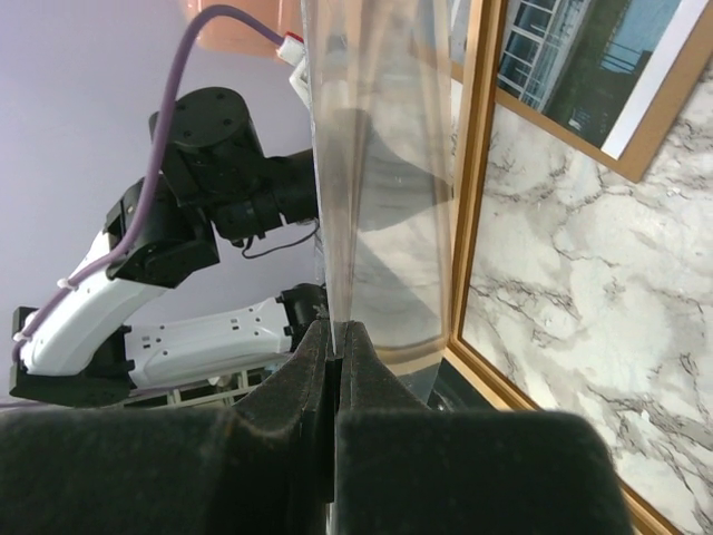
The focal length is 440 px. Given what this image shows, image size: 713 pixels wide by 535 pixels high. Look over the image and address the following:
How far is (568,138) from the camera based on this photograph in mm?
307

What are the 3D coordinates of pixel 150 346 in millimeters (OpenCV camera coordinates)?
(-249, 91, 519)

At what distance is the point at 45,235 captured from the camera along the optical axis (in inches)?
27.62

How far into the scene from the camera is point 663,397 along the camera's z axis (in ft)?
0.903

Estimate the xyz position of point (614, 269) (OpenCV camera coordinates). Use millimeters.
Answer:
(173, 0, 294)

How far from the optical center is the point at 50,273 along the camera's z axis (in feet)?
2.389

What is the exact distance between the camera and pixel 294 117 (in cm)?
77.0

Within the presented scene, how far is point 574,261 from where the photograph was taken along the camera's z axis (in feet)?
1.059

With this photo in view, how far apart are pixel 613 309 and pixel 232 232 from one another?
0.960 feet

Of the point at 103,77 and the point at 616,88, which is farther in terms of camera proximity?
the point at 103,77

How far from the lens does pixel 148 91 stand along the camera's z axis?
670 millimetres

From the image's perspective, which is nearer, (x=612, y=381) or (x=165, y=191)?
(x=612, y=381)

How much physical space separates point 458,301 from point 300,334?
0.219m

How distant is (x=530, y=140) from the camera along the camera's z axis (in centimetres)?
34.4

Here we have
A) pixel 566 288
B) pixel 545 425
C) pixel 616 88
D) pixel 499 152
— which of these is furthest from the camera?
pixel 499 152

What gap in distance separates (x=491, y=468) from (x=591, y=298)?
324 millimetres

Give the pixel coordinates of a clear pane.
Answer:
(379, 167)
